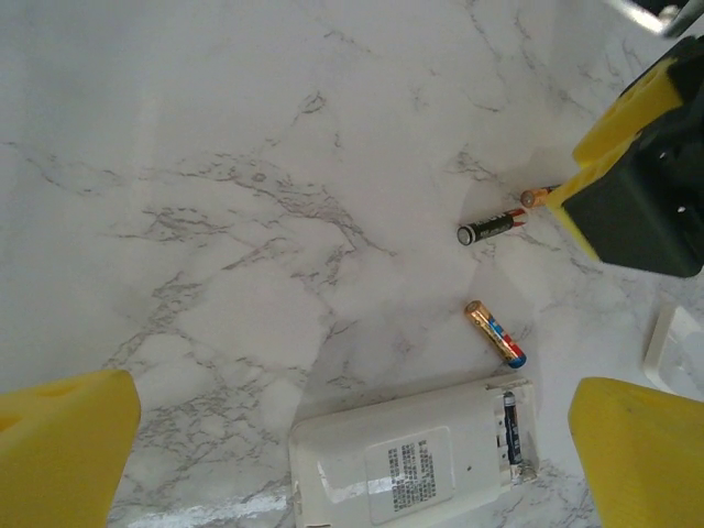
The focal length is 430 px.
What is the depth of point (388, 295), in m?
0.202
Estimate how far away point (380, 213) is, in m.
0.205
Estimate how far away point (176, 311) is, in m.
0.164
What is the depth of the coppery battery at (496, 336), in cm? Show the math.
True span ≈ 4.4 cm
Edge pixels: (469, 303), (521, 366)
Apparent span = √((521 - 469)² + (366 - 303)²) = 82 px
Depth = focal length × true span / apparent span = 430 × 4.4 / 82 = 23.1 cm
